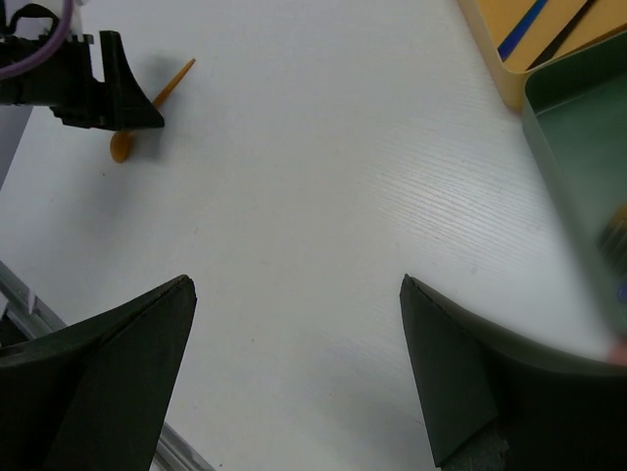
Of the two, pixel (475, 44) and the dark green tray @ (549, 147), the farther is pixel (475, 44).
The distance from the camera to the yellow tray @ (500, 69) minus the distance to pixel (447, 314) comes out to 17.2 cm.
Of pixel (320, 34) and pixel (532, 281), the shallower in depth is pixel (532, 281).
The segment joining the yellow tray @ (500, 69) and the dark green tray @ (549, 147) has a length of 7.4 cm.
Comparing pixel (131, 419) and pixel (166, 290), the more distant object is pixel (166, 290).
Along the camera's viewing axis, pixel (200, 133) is 46.2 cm out.
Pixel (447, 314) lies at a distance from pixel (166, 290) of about 8.6 cm.
